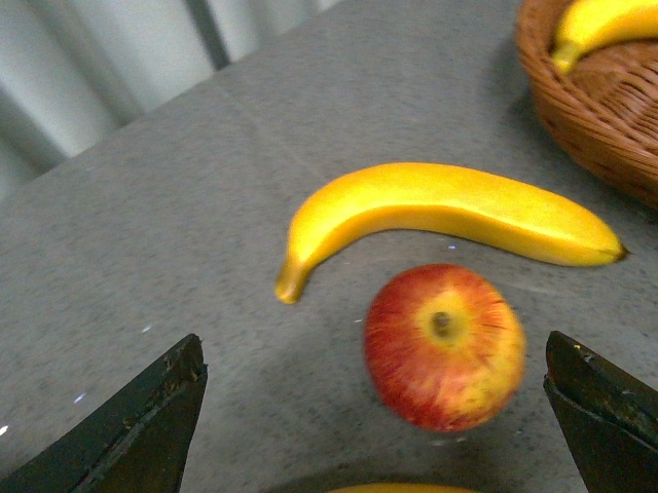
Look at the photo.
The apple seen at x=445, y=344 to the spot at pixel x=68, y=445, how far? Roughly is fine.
13 cm
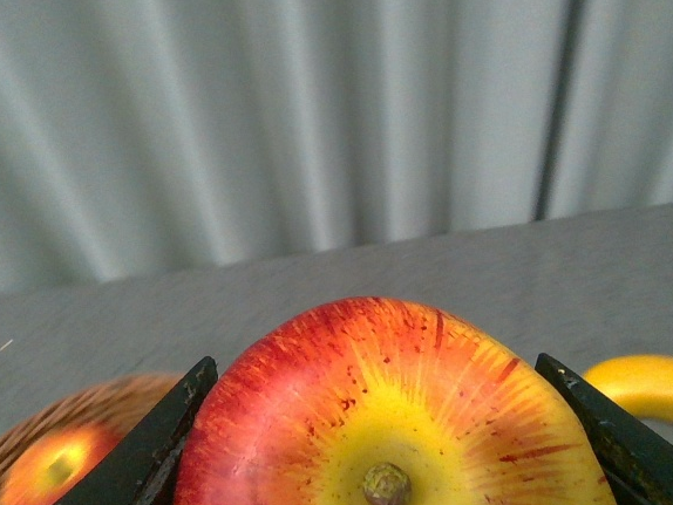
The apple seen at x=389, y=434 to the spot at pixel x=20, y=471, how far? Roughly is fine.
26 cm
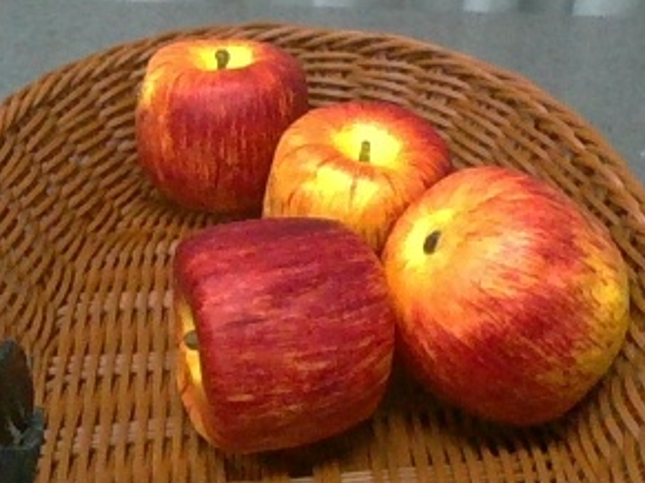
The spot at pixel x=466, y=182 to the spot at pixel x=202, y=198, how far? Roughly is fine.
12 cm
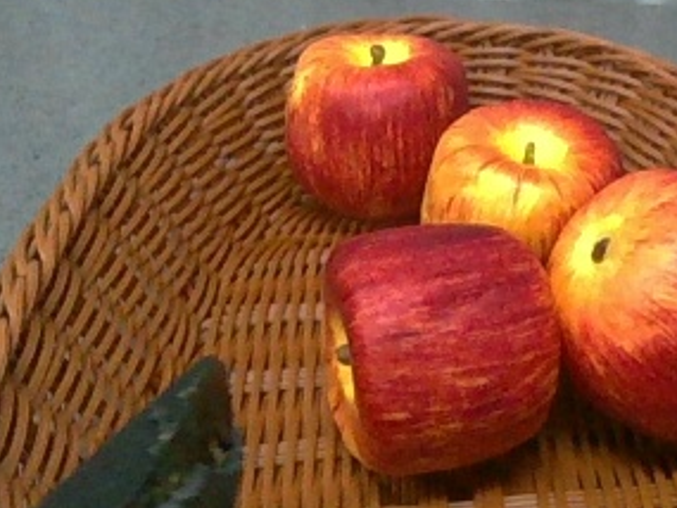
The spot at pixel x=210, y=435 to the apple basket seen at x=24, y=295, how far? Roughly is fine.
18 cm
